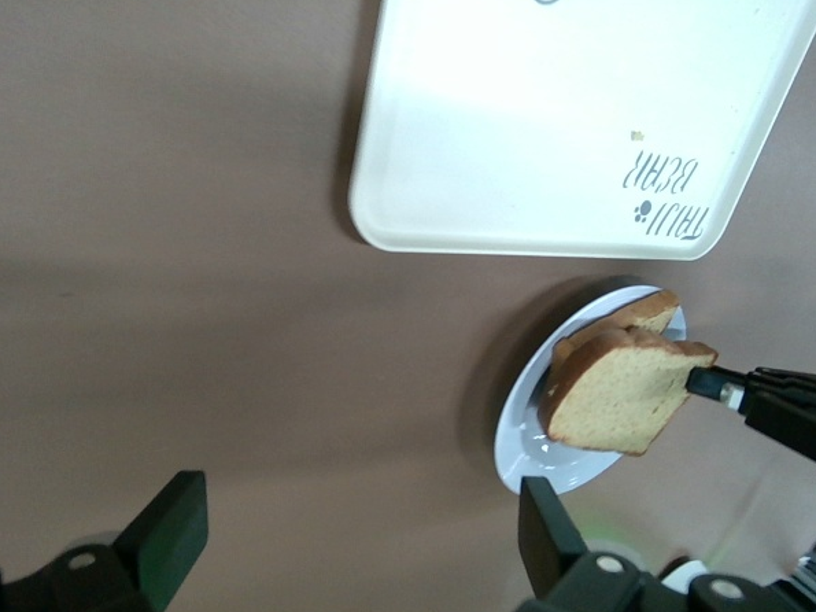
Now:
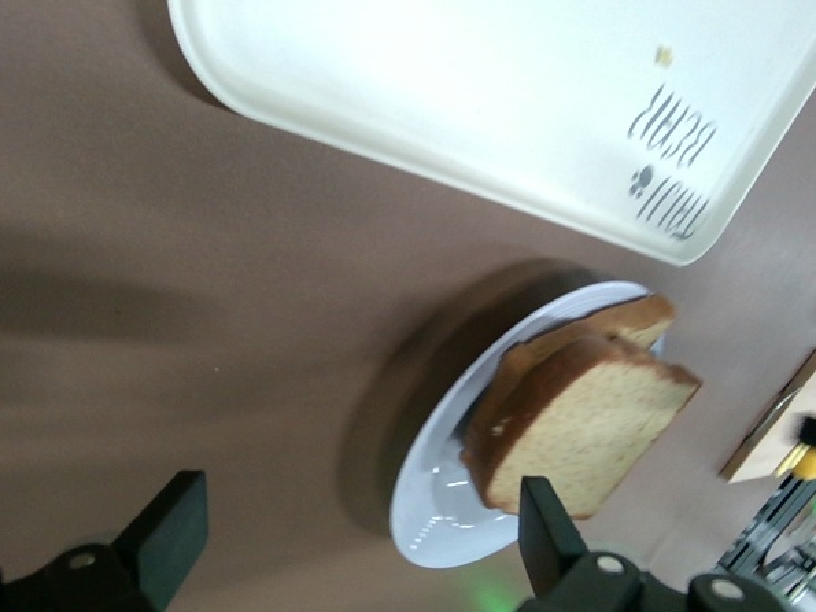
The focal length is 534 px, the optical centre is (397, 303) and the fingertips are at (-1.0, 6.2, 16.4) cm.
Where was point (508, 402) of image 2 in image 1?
[557, 375]
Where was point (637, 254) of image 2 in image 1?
[651, 260]
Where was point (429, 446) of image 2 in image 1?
[514, 410]
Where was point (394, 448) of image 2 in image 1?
[491, 414]
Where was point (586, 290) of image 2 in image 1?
[607, 296]
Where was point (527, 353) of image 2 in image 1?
[568, 344]
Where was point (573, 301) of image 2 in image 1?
[599, 305]
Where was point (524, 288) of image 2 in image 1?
[568, 298]
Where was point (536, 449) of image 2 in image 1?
[579, 404]
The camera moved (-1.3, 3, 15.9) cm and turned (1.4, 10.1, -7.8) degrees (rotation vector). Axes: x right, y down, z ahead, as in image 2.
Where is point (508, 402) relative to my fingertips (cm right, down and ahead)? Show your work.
Same point in image 1: (557, 375)
Lens distortion: small
Corrected for the turn = (557, 375) rotated by (-1.4, -10.1, 7.8) degrees = (448, 400)
Disparity in x = 448 − 508 = -60 px
Pixels from centre = 448 − 397 = 51 px
Depth = (focal length × move right − pixels from centre × move ahead) ÷ disparity = (534 × (-1.3) − 51 × 15.9) ÷ (-60) = (-694.2 − 810.9) ÷ (-60) = -1505.1 ÷ (-60) = 25.1 cm
Right of the camera = (x − centre x) × depth ÷ focal length = (508 − 397) × 25.1 ÷ 534 = 5.2 cm
Down from the camera = (y − centre y) × depth ÷ focal length = (402 − 303) × 25.1 ÷ 534 = 4.7 cm
Offset = (right, down, depth) − fingertips = (5.2, 4.7, 25.1) − (-1.0, 6.2, 16.4) = (6.2, -1.5, 8.7) cm
Between the fingers? no
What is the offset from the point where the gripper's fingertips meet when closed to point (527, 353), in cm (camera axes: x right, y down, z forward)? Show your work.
Same point in image 1: (568, 344)
Lens distortion: small
Corrected for the turn = (568, 344) rotated by (-1.4, -10.1, 7.8) degrees = (462, 371)
Disparity in x = 462 − 527 = -65 px
Pixels from centre = 462 − 397 = 65 px
Depth = (focal length × move right − pixels from centre × move ahead) ÷ disparity = (534 × (-1.3) − 65 × 15.9) ÷ (-65) = (-694.2 − 1033.5) ÷ (-65) = -1727.7 ÷ (-65) = 26.6 cm
Right of the camera = (x − centre x) × depth ÷ focal length = (527 − 397) × 26.6 ÷ 534 = 6.5 cm
Down from the camera = (y − centre y) × depth ÷ focal length = (353 − 303) × 26.6 ÷ 534 = 2.5 cm
Offset = (right, down, depth) − fingertips = (6.5, 2.5, 26.6) − (-1.0, 6.2, 16.4) = (7.5, -3.7, 10.2) cm
Between the fingers? no
